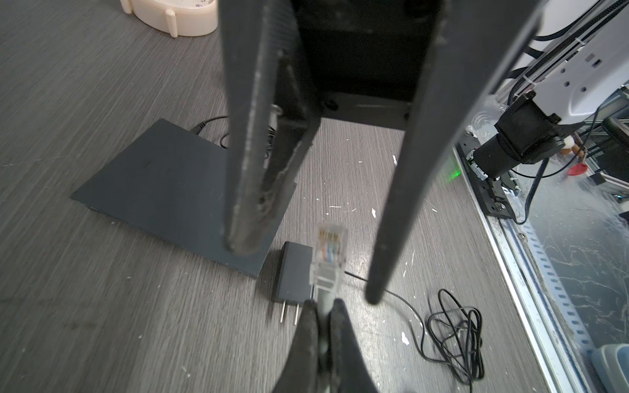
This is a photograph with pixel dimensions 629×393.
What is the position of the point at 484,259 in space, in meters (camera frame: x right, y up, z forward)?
(0.243, -0.102, 0.331)

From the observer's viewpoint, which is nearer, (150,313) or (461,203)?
(150,313)

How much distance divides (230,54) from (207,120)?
0.250m

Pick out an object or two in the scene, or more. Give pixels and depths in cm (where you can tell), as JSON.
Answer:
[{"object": "clear plug", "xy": [328, 254]}, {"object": "dark switch", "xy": [162, 184], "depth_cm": 20.2}]

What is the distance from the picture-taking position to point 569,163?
61.4 cm

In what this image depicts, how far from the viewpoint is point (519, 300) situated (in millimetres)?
314

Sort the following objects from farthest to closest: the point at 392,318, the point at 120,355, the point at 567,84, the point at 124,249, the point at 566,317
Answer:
the point at 566,317 > the point at 567,84 > the point at 392,318 > the point at 124,249 > the point at 120,355

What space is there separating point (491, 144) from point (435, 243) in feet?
0.733

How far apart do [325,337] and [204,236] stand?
0.156 metres

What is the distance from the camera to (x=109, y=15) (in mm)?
316

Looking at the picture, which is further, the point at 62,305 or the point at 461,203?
the point at 461,203

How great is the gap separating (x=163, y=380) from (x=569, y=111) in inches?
20.21

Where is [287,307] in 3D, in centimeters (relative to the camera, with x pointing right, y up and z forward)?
(-3.3, -10.6, 21.0)

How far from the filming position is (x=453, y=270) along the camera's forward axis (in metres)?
0.302

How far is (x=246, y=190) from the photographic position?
0.066 metres

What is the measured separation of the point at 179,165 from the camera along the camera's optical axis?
0.710 feet

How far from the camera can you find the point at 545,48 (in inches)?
21.95

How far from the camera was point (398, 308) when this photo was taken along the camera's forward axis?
0.248 meters
